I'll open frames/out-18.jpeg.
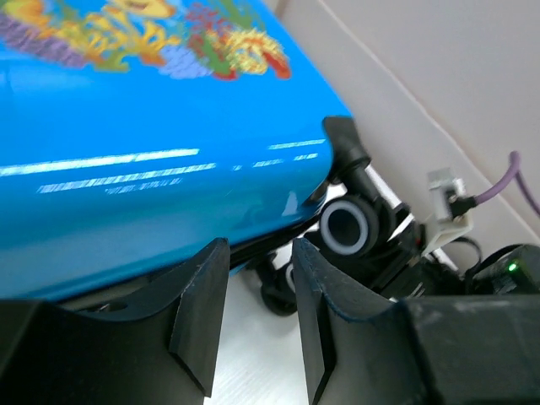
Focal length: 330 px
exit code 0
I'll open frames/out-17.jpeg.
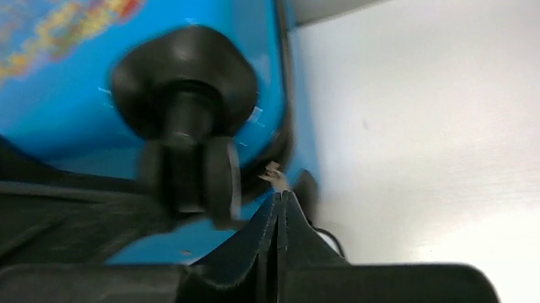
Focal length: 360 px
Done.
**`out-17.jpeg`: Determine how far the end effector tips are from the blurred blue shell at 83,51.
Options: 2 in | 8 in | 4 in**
8 in

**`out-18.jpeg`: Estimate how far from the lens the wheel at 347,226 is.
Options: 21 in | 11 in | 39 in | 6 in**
11 in

